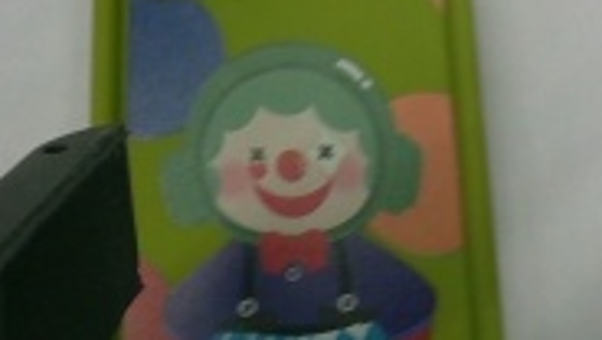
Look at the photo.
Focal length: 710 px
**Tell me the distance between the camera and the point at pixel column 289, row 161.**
139 mm

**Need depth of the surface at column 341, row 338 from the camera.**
133 mm

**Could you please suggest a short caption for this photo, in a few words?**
Smiling clown on a green panel

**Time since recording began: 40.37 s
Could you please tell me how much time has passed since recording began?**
40.37 s have passed since recording began.

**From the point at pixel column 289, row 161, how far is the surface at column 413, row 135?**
25 mm

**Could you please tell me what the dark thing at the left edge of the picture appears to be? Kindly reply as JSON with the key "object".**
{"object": "gripper finger"}

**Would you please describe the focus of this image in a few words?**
Soft and somewhat blurry

